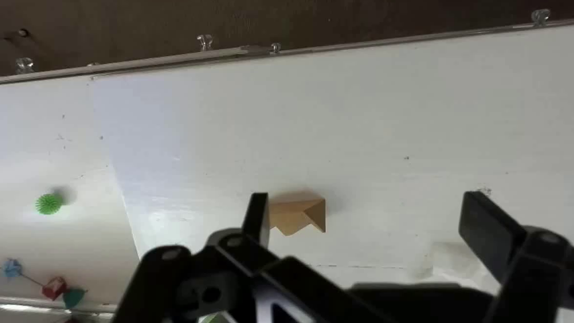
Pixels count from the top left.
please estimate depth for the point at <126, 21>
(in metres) The depth is 1.234 metres.
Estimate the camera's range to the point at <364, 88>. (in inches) 10.3 inches from the camera.
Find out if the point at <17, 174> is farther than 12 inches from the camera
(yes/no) yes
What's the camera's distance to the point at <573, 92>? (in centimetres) Its depth is about 22.8 centimetres.
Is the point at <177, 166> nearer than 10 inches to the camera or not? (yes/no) no
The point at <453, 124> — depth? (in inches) That's 10.0 inches.
